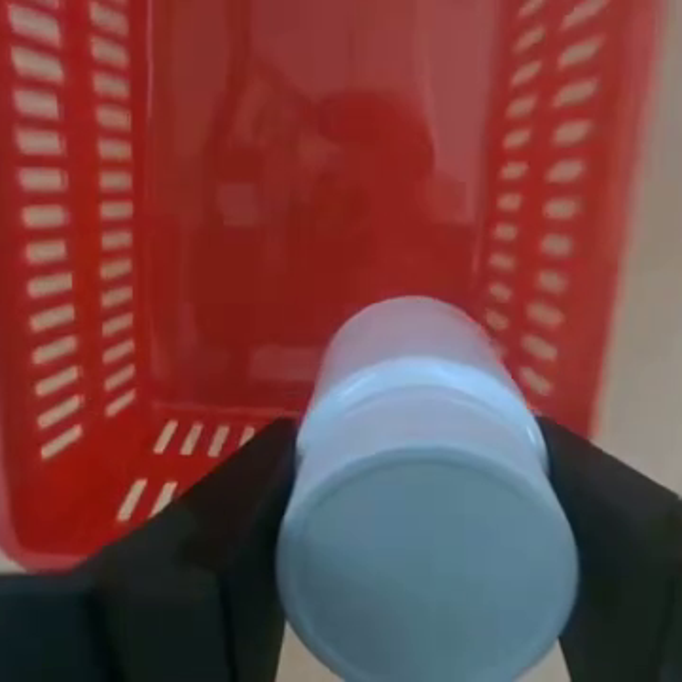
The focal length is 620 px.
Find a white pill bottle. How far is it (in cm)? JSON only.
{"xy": [427, 548], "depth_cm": 6.9}
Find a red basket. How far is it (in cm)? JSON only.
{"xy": [251, 163], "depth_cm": 15.5}
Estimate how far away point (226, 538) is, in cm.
6.1
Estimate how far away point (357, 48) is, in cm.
14.7
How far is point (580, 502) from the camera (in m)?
0.069
